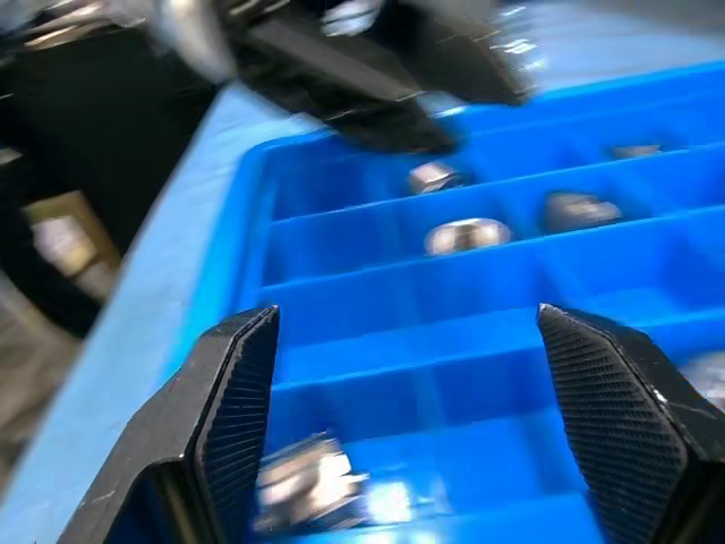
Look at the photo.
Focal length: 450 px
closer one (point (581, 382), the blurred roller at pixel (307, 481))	point (581, 382)
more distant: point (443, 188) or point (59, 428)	point (443, 188)
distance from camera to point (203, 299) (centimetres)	14.7
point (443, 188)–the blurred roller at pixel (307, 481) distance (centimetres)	15.0
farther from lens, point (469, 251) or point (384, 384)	point (469, 251)
